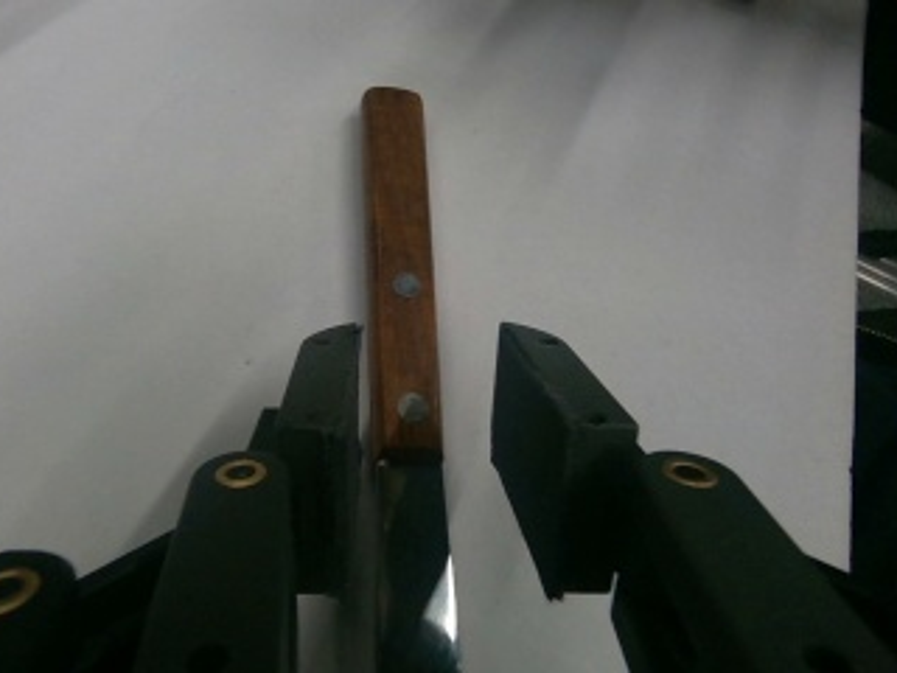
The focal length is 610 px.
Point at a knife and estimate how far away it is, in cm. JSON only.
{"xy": [416, 587], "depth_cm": 8.5}
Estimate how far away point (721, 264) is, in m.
0.164
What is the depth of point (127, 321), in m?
0.126
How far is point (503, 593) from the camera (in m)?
0.113
